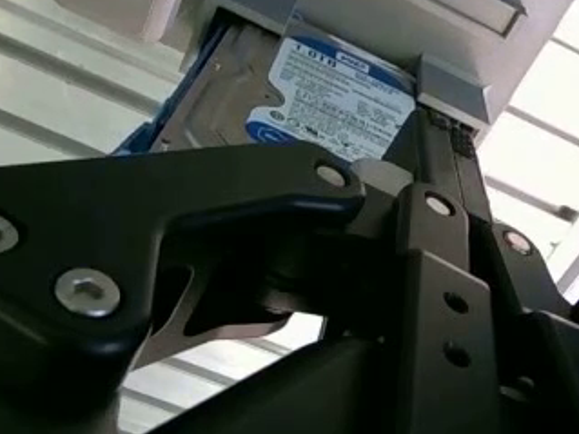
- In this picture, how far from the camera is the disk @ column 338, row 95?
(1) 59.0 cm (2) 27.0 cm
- (2)
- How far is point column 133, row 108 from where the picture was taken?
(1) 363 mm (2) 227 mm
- (1)
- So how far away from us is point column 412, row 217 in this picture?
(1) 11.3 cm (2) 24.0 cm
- (1)
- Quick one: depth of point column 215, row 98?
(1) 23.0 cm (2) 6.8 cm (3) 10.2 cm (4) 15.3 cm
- (1)
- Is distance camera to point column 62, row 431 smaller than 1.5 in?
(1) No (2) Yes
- (1)
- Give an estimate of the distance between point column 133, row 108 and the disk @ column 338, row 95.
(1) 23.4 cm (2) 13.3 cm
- (2)
